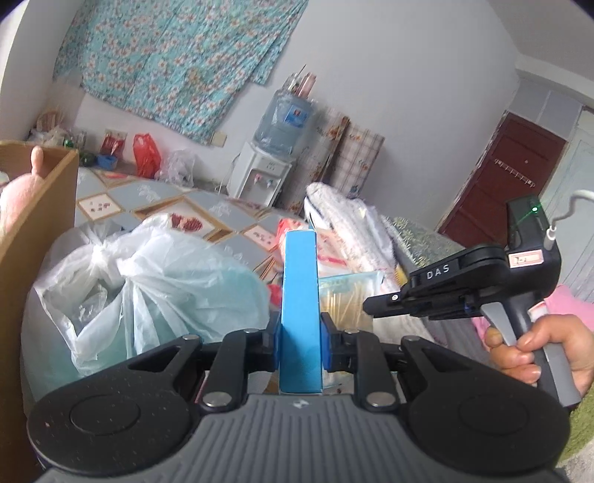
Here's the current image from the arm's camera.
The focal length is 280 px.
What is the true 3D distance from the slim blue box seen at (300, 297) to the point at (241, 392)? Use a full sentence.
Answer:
The real-world distance between the slim blue box seen at (300, 297) and the point at (241, 392) is approximately 0.079 m.
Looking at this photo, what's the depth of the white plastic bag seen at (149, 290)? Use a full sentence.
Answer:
From where the picture was taken, the white plastic bag seen at (149, 290) is about 0.158 m away.
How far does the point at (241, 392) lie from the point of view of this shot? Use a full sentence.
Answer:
In this image, the depth of the point at (241, 392) is roughly 0.063 m.
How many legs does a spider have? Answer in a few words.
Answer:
eight legs
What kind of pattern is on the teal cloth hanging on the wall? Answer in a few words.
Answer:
a floral pattern
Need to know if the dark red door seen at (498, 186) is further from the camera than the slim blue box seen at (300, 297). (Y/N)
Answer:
Y
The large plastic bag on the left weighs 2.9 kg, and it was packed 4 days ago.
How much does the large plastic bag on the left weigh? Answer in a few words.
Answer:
2.9 kg
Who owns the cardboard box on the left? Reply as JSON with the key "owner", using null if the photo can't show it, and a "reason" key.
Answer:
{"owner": null, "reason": "The photo doesn't show who owns the box."}
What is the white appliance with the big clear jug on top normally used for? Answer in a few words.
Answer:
dispensing drinking water
